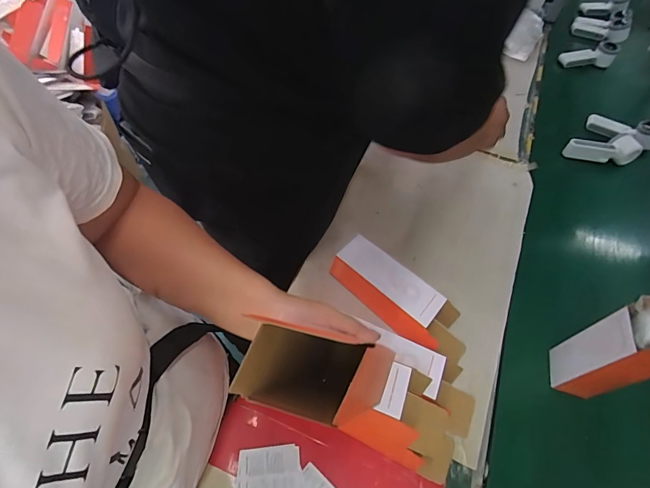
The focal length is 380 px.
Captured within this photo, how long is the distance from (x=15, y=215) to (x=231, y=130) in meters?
0.258

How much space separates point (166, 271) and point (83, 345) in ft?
0.490

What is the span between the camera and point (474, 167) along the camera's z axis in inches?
32.71

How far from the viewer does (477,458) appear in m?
0.523

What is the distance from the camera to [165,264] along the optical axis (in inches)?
13.52

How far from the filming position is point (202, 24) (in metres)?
0.299

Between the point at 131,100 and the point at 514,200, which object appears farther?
the point at 514,200

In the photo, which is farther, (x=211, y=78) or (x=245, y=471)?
(x=245, y=471)

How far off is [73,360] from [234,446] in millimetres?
360

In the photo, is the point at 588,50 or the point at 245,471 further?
the point at 588,50

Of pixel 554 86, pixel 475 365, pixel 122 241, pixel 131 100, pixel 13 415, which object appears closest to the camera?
pixel 13 415

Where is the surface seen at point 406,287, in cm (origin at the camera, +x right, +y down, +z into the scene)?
(12.8, 6.7, 59.4)

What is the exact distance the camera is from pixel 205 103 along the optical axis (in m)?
0.395

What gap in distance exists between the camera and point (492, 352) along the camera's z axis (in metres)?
0.622

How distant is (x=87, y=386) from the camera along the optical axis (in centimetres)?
19.6

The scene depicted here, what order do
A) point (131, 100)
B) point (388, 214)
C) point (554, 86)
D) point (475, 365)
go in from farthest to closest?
point (554, 86), point (388, 214), point (475, 365), point (131, 100)

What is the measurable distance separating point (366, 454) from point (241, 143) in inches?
16.75

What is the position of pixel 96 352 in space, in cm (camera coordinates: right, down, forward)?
(-12.2, 5.8, 20.3)

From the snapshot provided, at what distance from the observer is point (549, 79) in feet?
3.467

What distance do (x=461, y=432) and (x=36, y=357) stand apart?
0.520 m

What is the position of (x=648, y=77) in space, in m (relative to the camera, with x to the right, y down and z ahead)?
(1.078, -0.555, 1.272)

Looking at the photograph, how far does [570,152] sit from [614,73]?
0.763 meters

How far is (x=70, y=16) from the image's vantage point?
4.061ft
